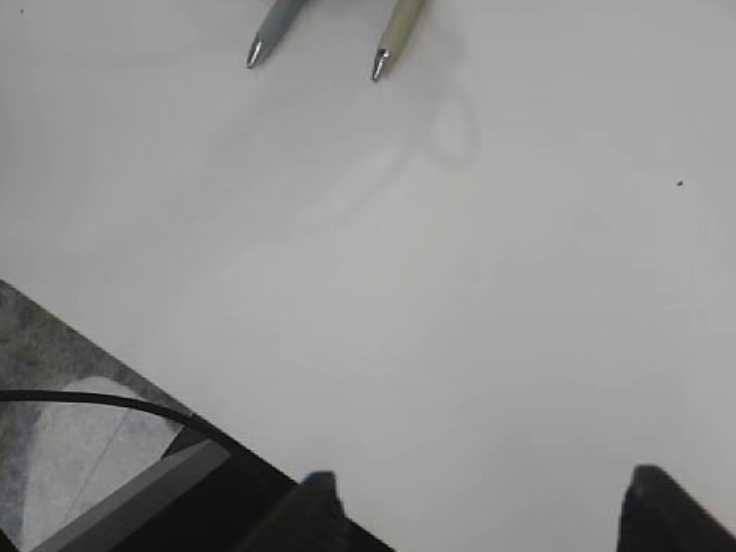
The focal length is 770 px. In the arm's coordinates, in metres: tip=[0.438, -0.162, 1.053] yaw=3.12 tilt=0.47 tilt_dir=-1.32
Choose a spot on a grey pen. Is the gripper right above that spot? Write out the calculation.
Grey pen: pixel (409, 5)
Spot straight below the gripper: (539, 390)
Gap right in the picture ≈ -0.067 m
Gap up in the picture ≈ 0.204 m
Picture right, in the arm's axes = (cos(yaw), sin(yaw)) = (cos(3.12), sin(3.12)) = (-1.000, 0.022)
Picture up, in the arm's axes = (-sin(yaw), cos(yaw)) = (-0.022, -1.000)
Move = gap right × picture right + gap up × picture up = -0.067 × (-1.000, 0.022) + 0.204 × (-0.022, -1.000) = (0.063, -0.205) m
New position = tip + move = (0.438, -0.162) + (0.063, -0.205) = (0.501, -0.367) m
Length of the move = √(0.063² + (-0.205)²) = 0.214 m
Lined up (within 0.02 m)? 0.214 ≥ 0.02, so no
